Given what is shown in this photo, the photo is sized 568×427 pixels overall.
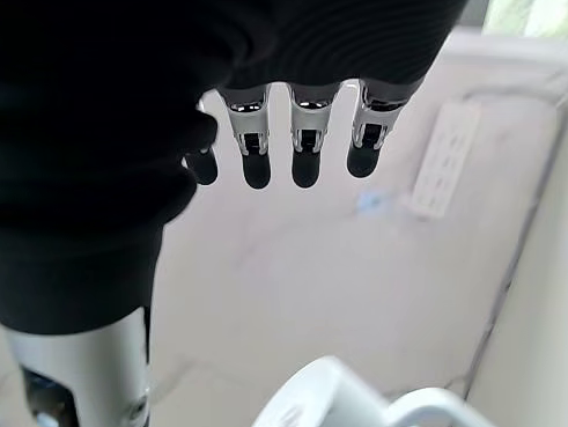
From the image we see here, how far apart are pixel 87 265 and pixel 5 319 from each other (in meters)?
0.022

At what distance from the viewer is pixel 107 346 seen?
7.0 centimetres

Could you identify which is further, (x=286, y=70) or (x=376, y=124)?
(x=376, y=124)

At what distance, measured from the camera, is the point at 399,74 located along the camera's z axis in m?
0.091

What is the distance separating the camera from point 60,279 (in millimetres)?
61

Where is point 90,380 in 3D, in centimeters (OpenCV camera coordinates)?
(-4.0, 3.4, 7.2)

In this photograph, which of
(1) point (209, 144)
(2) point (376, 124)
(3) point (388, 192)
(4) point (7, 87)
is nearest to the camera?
(4) point (7, 87)

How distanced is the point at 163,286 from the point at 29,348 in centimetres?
105.6

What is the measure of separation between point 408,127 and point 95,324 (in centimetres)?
78.1

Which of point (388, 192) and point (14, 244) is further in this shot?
point (388, 192)

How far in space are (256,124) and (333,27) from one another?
0.083 metres

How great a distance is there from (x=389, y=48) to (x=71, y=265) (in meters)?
0.076

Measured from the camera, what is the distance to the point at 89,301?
0.209 feet

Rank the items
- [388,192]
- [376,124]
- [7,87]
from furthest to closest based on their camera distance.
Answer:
[388,192] → [376,124] → [7,87]

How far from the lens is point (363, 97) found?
0.135 metres

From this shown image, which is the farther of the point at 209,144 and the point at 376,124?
the point at 376,124

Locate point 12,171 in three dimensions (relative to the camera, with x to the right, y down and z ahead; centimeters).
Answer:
(-3.9, -0.6, 5.3)

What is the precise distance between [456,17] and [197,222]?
93.8 centimetres

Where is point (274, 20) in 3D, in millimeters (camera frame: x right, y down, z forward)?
(-2, -36, 71)

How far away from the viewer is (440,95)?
2.429 ft

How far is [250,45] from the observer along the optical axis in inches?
2.82

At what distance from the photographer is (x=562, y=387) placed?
16.39 inches

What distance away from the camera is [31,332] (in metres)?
0.065
